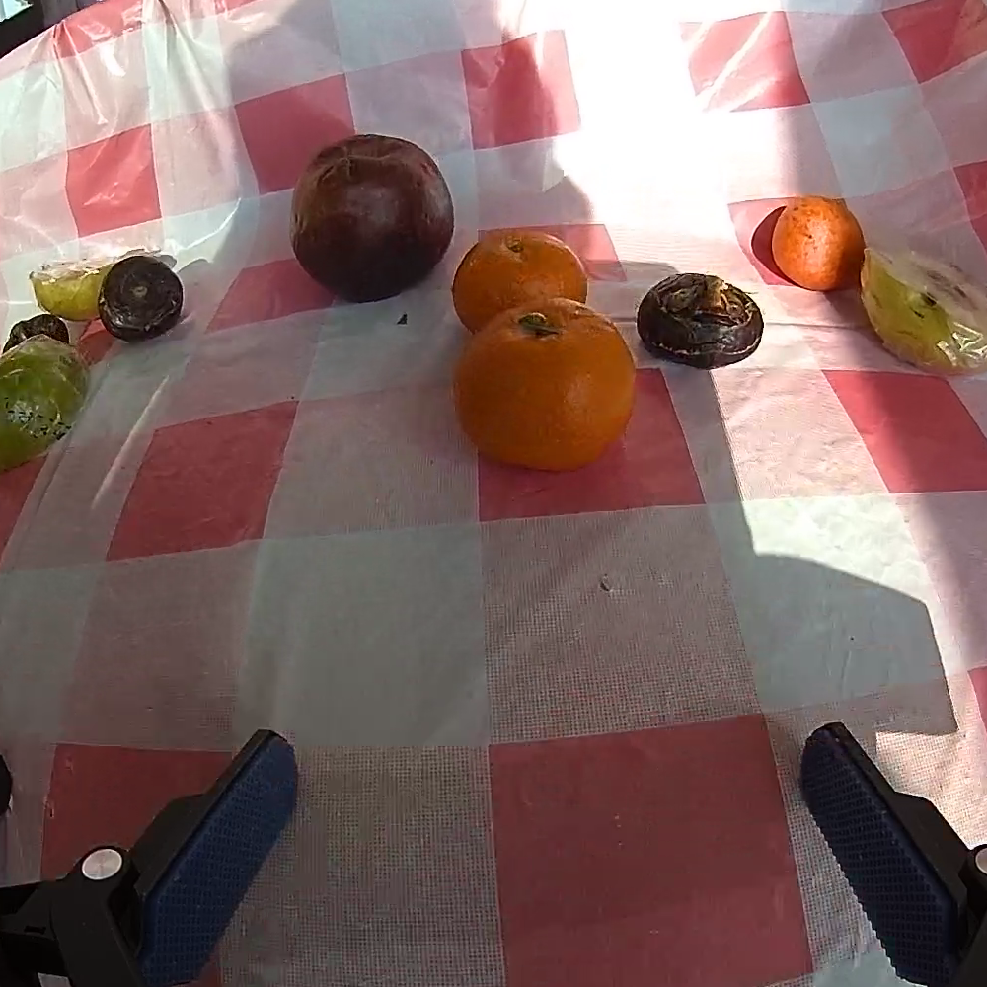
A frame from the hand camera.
How wide is the orange at pixel (545, 383) from the gripper's point of view? 4.4 cm
How far is the orange at pixel (545, 383) to the dark round fruit at pixel (375, 209)? 10.5 cm
Need the closer of the dark round fruit at pixel (375, 209) and the orange at pixel (545, 383) to the camera. The orange
